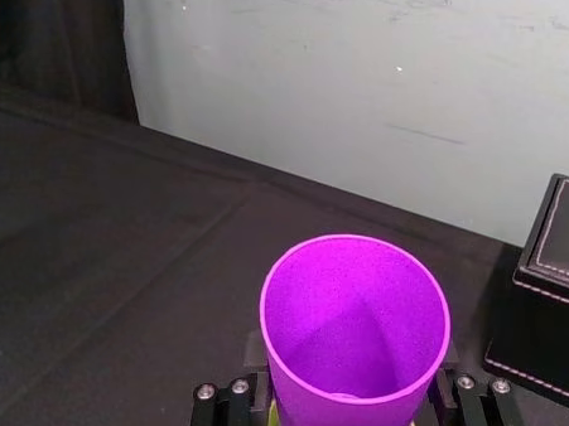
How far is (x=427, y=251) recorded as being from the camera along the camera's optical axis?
0.436 metres

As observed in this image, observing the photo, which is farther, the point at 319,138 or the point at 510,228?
the point at 319,138

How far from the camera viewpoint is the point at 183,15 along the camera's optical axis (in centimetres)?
85.1

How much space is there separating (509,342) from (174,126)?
2.724ft

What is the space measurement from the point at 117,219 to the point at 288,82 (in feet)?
1.374

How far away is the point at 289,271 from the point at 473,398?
7.1 centimetres

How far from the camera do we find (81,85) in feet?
2.885

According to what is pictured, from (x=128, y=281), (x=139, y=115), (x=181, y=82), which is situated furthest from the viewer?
(x=139, y=115)

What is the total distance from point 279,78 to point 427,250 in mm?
467

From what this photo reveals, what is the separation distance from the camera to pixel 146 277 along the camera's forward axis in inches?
16.46

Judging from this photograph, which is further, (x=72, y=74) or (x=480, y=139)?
(x=72, y=74)

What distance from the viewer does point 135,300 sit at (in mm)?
397

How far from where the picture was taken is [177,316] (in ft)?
1.256

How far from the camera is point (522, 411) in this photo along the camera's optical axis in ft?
1.021

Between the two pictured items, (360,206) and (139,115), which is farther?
(139,115)

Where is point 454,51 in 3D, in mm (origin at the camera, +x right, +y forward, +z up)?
(222, 626, 211)

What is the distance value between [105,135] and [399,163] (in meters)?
0.422

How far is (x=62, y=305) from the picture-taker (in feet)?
1.292

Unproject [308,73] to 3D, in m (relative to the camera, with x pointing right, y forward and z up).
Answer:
(0.038, 0.769, 0.218)

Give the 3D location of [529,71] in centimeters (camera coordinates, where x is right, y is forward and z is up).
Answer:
(30.1, 58.5, 17.5)

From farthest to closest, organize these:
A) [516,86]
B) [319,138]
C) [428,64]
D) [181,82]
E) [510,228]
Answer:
[181,82]
[319,138]
[510,228]
[428,64]
[516,86]

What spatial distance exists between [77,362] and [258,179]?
255 mm

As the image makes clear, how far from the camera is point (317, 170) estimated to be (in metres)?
0.863
